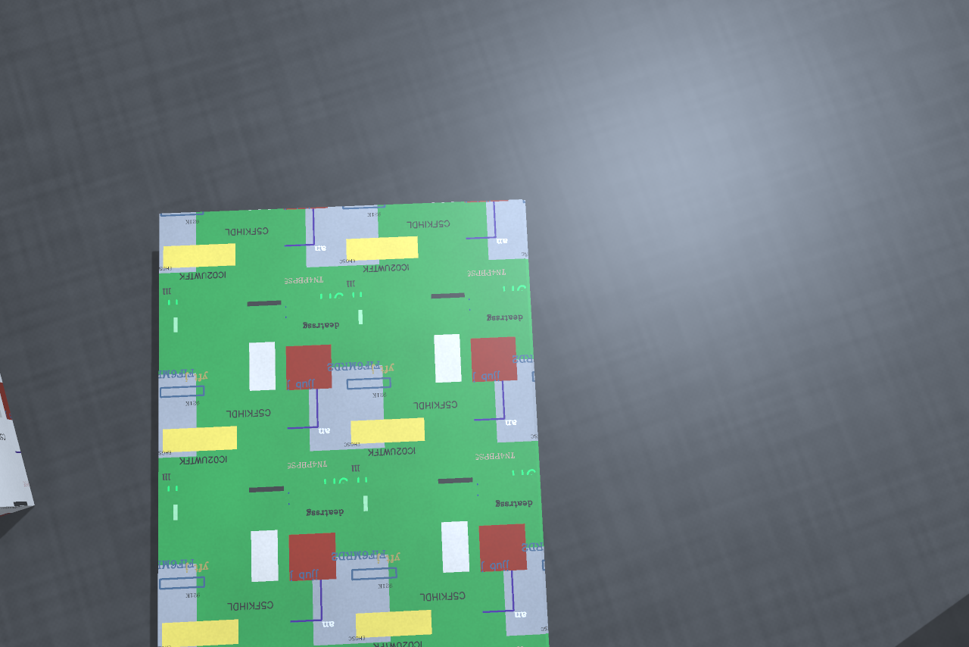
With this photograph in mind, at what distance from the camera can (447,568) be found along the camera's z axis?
0.321 m

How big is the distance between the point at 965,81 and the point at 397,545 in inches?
10.26

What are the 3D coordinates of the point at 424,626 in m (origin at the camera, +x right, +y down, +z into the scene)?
(-0.019, 0.094, 0.318)

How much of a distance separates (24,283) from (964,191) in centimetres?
33.1

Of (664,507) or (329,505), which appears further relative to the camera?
(664,507)

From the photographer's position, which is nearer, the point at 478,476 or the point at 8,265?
the point at 478,476

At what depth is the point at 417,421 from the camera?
328 millimetres

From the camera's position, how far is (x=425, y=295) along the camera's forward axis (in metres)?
0.334

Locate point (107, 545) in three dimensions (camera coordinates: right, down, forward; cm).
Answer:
(-12.5, 7.3, 34.2)

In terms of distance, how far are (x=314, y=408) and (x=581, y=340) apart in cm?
9.4

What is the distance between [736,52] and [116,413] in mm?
253

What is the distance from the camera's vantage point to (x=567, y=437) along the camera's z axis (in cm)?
35.0

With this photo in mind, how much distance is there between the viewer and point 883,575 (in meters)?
0.345

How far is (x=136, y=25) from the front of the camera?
0.371 metres

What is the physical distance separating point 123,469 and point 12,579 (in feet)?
0.163

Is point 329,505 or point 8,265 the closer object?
point 329,505

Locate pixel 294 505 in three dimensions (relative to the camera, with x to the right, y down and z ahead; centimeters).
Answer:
(-6.0, 5.7, 32.3)

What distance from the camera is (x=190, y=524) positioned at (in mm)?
321

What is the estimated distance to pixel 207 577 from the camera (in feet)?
1.046

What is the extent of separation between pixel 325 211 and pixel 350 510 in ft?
0.318

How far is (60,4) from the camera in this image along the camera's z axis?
0.372 metres
